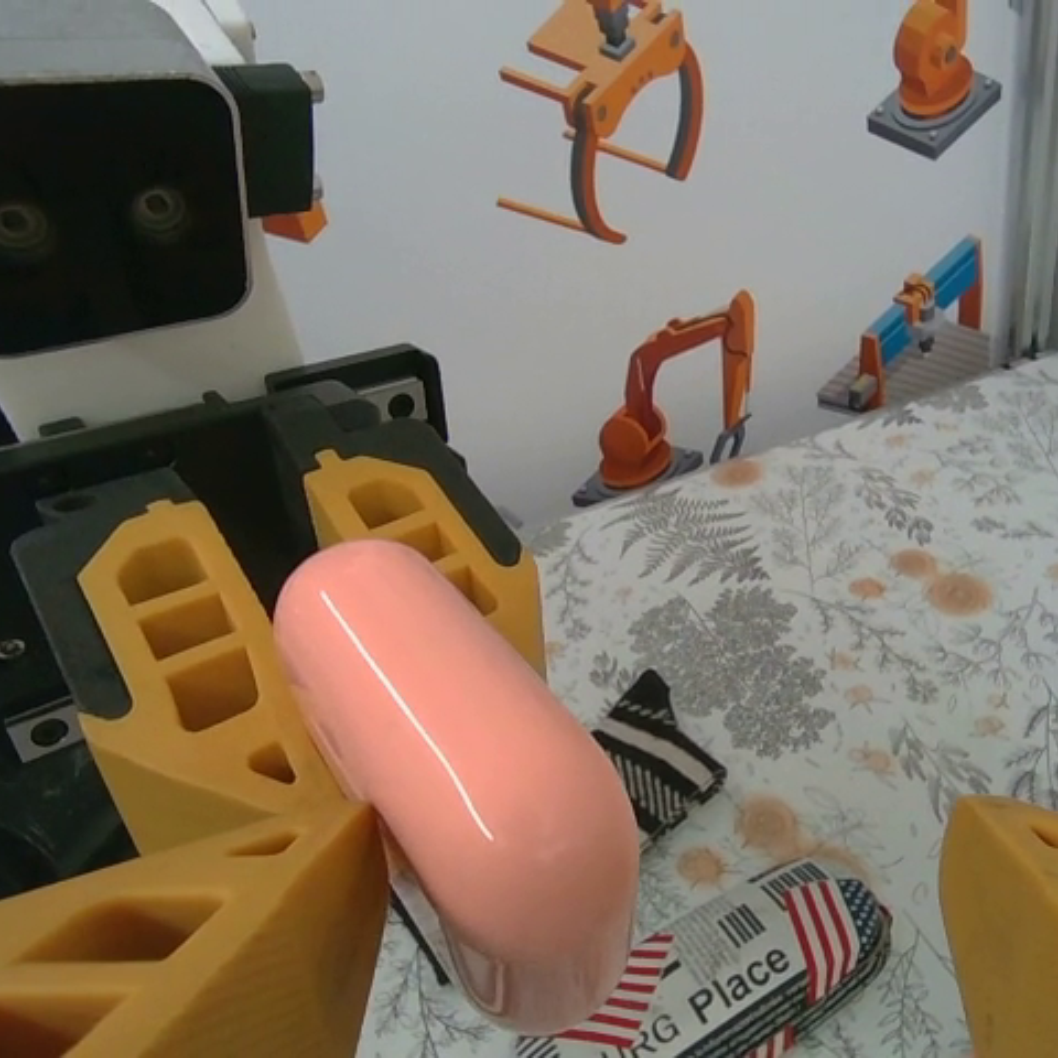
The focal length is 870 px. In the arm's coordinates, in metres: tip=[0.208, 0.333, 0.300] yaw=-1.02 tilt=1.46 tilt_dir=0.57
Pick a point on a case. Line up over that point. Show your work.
Case: at (459, 794)
Spot straight below the gripper: (664, 843)
Gap right in the picture ≈ -0.017 m
Gap up in the picture ≈ -0.004 m
Picture right, in the arm's axes = (cos(yaw), sin(yaw)) = (cos(-1.02), sin(-1.02)) = (0.523, -0.852)
Picture up, in the arm's axes = (-sin(yaw), cos(yaw)) = (0.852, 0.523)
Move = gap right × picture right + gap up × picture up = -0.017 × (0.523, -0.852) + (-0.004) × (0.852, 0.523) = (-0.012, 0.012) m
New position = tip + move = (0.208, 0.333) + (-0.012, 0.012) = (0.196, 0.345) m
Distance to move = √((-0.012)² + 0.012²) = 0.017 m
Lined up already (within 0.02 m)? 0.017 < 0.02, so yes
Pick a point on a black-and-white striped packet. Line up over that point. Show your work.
Black-and-white striped packet: at (657, 750)
Spot straight below the gripper: (664, 843)
Gap right in the picture ≈ -0.041 m
Gap up in the picture ≈ 0.261 m
Picture right, in the arm's axes = (cos(yaw), sin(yaw)) = (cos(-1.02), sin(-1.02)) = (0.523, -0.852)
Picture up, in the arm's axes = (-sin(yaw), cos(yaw)) = (0.852, 0.523)
Move = gap right × picture right + gap up × picture up = -0.041 × (0.523, -0.852) + 0.261 × (0.852, 0.523) = (0.201, 0.171) m
New position = tip + move = (0.208, 0.333) + (0.201, 0.171) = (0.409, 0.504) m
Distance to move = √(0.201² + 0.171²) = 0.264 m
Lined up already (within 0.02 m)? 0.264 ≥ 0.02, so no
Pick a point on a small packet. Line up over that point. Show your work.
Small packet: at (724, 948)
Spot straight below the gripper: (664, 843)
Gap right in the picture ≈ -0.012 m (as if seen from straight overhead; perspective puts the point's pixel right of the landing spot)
Gap up in the picture ≈ 0.139 m (as if seen from straight overhead; perspective puts the point's pixel below the landing spot)
Picture right, in the arm's axes = (cos(yaw), sin(yaw)) = (cos(-1.02), sin(-1.02)) = (0.523, -0.852)
Picture up, in the arm's axes = (-sin(yaw), cos(yaw)) = (0.852, 0.523)
Move = gap right × picture right + gap up × picture up = -0.012 × (0.523, -0.852) + 0.139 × (0.852, 0.523) = (0.112, 0.083) m
New position = tip + move = (0.208, 0.333) + (0.112, 0.083) = (0.320, 0.416) m
Distance to move = √(0.112² + 0.083²) = 0.139 m
Lined up already (within 0.02 m)? 0.139 ≥ 0.02, so no
